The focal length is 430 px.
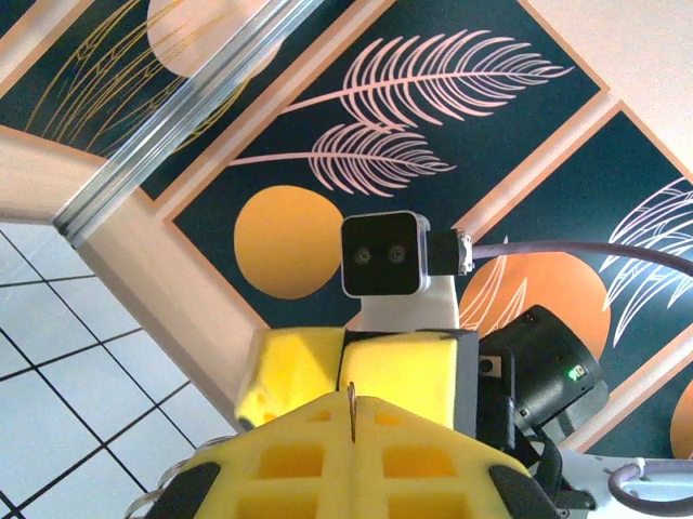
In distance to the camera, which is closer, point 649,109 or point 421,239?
point 421,239

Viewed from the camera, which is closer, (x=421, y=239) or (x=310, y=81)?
(x=421, y=239)

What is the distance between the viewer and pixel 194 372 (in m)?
0.667

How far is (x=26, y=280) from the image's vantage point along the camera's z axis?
1.580ft

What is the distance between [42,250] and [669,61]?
2.982ft

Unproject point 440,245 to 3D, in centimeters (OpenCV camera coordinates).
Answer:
(4.7, -0.8, 20.9)

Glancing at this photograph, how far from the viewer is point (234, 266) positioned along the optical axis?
0.678 meters

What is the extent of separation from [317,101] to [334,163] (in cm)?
10.0

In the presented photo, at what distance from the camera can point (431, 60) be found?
2.108ft

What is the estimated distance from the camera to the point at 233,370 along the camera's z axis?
685mm

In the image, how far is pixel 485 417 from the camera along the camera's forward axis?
179 mm

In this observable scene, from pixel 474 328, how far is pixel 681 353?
31.0cm

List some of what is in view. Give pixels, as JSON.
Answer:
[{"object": "keyring", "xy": [352, 398]}]

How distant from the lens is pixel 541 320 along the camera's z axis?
25.2 cm

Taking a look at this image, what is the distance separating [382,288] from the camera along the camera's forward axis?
21.0 cm

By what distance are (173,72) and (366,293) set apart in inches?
21.10

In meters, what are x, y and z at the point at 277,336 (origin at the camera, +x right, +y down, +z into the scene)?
(-0.022, 0.025, 0.143)

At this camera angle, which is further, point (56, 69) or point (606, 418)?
point (606, 418)
